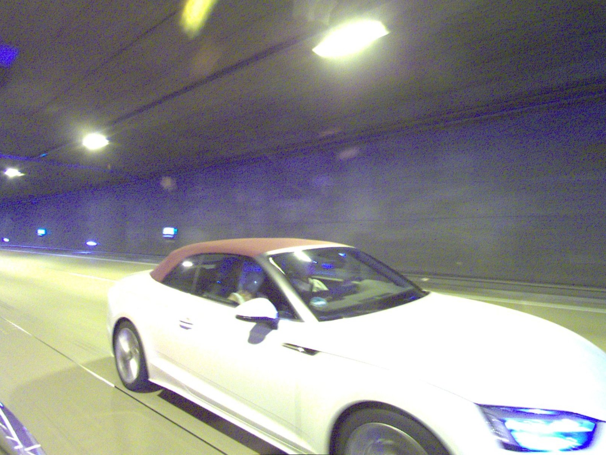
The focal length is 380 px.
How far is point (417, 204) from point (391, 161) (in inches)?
61.0

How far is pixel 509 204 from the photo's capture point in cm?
926

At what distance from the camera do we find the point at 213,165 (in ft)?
56.0

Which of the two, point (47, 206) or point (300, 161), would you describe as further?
point (47, 206)

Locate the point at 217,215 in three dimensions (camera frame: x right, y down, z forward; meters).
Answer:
(-3.81, -0.53, 16.80)

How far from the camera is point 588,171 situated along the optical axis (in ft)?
27.1

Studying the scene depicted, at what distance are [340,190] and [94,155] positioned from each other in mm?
11580

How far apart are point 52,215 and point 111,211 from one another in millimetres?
10453

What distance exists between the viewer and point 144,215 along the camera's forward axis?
2116 centimetres

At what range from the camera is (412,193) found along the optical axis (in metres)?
10.9

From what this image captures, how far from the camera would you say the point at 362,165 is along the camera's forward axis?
474 inches

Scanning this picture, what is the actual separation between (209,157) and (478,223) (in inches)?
439

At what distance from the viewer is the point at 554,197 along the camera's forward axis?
861 centimetres

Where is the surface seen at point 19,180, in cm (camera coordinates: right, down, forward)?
(-1840, -297, 2445)

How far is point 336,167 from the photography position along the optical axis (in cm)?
1271

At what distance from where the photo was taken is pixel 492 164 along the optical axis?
956cm

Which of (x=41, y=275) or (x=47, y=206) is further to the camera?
(x=47, y=206)

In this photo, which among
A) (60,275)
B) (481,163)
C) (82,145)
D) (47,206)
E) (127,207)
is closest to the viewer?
(481,163)

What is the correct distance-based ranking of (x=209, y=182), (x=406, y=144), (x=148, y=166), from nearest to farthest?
(x=406, y=144) < (x=209, y=182) < (x=148, y=166)

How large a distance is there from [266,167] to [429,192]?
267 inches

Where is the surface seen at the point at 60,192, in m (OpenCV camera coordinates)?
(-18.24, -2.53, 28.42)

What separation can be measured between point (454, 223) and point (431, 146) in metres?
2.19

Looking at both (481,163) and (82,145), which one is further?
(82,145)
